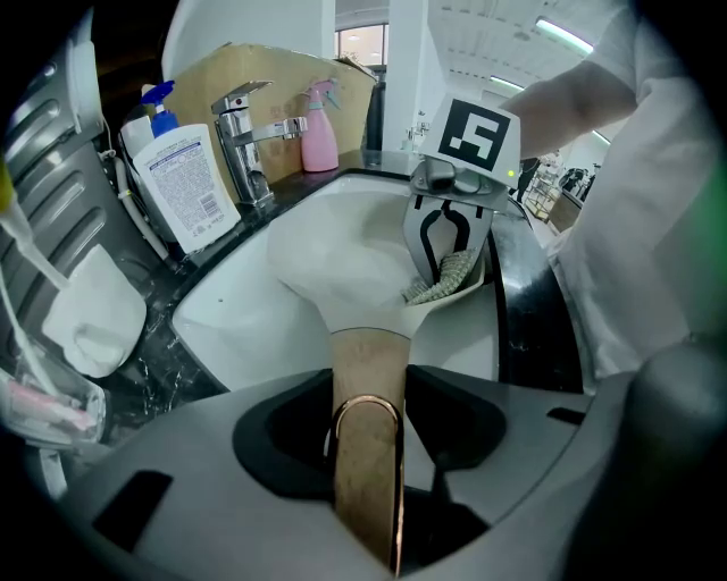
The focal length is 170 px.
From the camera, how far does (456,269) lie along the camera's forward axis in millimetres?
166

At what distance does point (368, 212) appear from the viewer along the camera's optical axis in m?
0.33

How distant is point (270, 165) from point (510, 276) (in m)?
0.45

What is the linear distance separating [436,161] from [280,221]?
222 mm

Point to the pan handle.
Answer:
(369, 347)

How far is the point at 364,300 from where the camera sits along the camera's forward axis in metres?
0.25

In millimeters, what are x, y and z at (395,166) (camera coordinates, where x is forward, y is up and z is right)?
(386, 313, 79)

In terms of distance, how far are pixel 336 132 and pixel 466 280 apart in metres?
0.53

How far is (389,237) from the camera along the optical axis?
1.098ft

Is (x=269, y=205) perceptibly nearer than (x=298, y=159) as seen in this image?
Yes

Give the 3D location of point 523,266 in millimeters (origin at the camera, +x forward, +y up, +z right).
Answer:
(157, 25, 182)

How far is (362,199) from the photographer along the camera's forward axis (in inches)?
12.63

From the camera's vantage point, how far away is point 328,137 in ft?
1.01

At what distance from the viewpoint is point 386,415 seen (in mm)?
73

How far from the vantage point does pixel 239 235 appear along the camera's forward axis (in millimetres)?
191

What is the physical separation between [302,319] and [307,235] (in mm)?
159

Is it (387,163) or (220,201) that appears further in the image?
(387,163)

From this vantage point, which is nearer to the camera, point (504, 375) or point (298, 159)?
point (504, 375)
